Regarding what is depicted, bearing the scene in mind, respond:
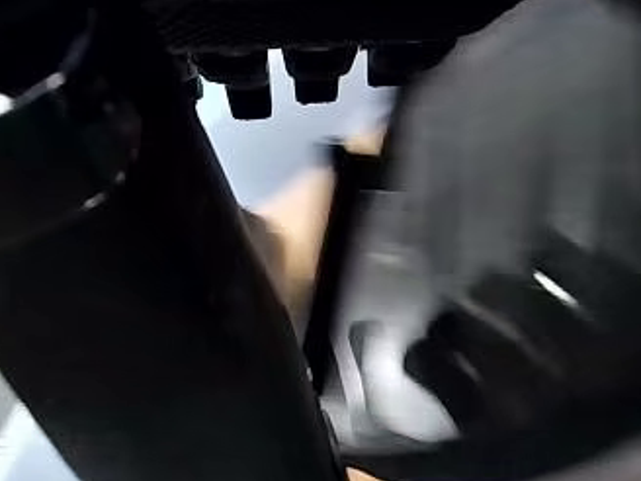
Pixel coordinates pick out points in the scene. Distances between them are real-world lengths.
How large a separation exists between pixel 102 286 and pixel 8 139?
0.016 m

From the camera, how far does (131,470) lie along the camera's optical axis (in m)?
0.066

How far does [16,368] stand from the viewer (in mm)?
57

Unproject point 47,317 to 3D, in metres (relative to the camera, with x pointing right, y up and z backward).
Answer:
(-0.026, -0.007, -0.054)

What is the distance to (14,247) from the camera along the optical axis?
0.050m

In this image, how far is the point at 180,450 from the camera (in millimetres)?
66

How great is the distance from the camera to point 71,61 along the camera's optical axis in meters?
0.046

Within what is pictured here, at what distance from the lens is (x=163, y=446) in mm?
65

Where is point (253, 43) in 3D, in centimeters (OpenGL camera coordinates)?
(-0.7, 2.1, -6.2)

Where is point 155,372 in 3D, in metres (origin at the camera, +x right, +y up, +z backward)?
(-0.017, -0.014, -0.060)

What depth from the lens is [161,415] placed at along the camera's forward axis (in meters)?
0.063

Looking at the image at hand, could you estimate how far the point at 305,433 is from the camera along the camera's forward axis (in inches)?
3.04

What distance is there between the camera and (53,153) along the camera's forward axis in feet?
0.154

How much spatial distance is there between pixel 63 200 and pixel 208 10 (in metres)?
0.023
